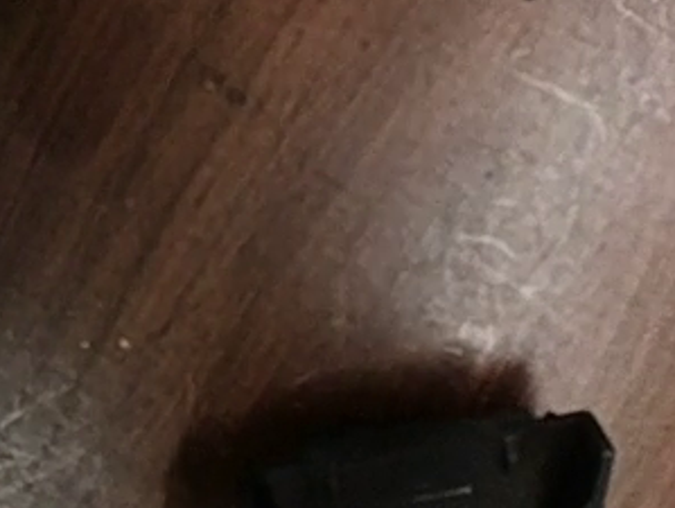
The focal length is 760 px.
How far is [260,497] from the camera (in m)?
0.103

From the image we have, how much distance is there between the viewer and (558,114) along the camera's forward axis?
11.1 centimetres

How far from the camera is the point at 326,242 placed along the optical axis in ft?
0.364

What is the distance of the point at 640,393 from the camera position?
4.66 inches

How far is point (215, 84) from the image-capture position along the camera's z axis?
4.21 inches

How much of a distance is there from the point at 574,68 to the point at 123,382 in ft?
0.275

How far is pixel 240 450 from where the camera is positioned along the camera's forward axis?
0.114 m

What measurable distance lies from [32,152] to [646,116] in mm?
94

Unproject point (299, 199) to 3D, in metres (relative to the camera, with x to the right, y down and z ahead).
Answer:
(-0.006, -0.008, 0.110)

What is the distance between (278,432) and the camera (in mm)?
114

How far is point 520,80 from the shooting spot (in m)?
0.110

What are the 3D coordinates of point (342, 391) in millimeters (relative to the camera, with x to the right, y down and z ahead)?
(1, 21, 114)

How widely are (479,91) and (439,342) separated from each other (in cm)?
3.8

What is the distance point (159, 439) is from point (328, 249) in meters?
0.039

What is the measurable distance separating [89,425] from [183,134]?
0.155ft

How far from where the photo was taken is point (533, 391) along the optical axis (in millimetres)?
117

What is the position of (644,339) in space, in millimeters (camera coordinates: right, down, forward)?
(50, 13, 117)

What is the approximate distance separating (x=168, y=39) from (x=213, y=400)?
0.178ft
